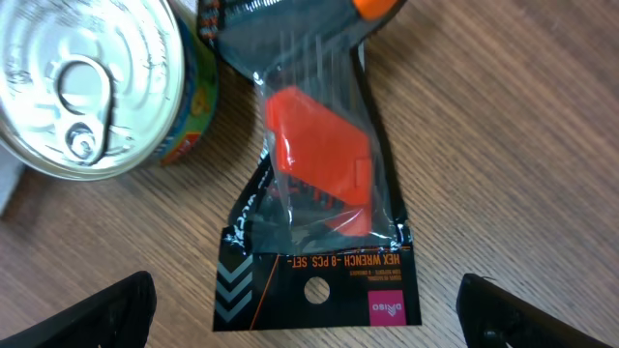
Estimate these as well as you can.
Report the point-to-point distance between the spot at pixel [572, 133] and the spot at pixel [522, 138]. (in centimetres) No need to be exact.
approx. 2 centimeters
Report the point-to-point distance between the spot at pixel [536, 225] and the spot at pixel [300, 65]. (in centimetres) No need to be exact.
approx. 11 centimeters
Report the point-to-point distance between the spot at pixel [394, 217] and the spot at pixel [343, 188]. (in centimetres) No need to be exact.
approx. 3 centimeters
Compared with the spot at pixel [536, 225], is the spot at pixel [300, 65] farther from the camera? Answer yes or no.
no
How far away from the viewer does the spot at pixel [343, 188] sit, in centimetres? No need to be exact.
approx. 11 centimeters
Please report the distance between the lens and the spot at pixel [522, 138]. (in centimetres) No need to be exact.
approx. 12 centimeters
i need the depth for the spot at pixel [572, 133]
(in centimetres) No need to be exact.
approx. 12 centimeters
Need depth of the spot at pixel [394, 217] from the camera. (in centimetres) No need to be exact.
approx. 12 centimeters
